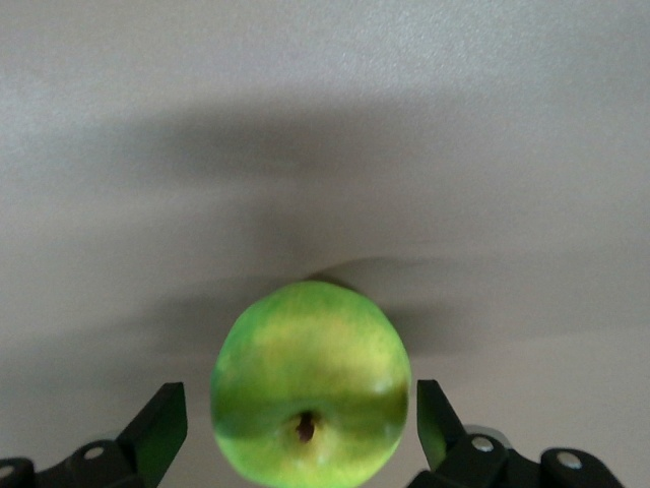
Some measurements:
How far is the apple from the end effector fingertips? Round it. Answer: ~3 cm
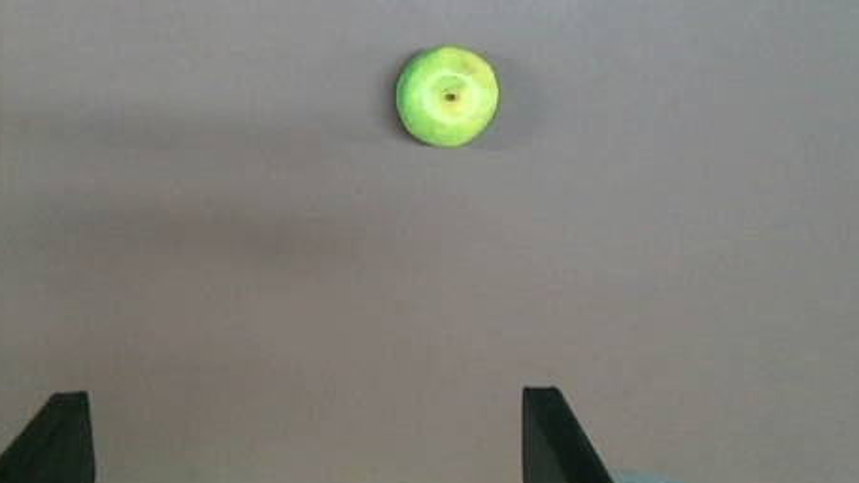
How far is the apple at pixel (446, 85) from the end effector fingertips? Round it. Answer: ~43 cm
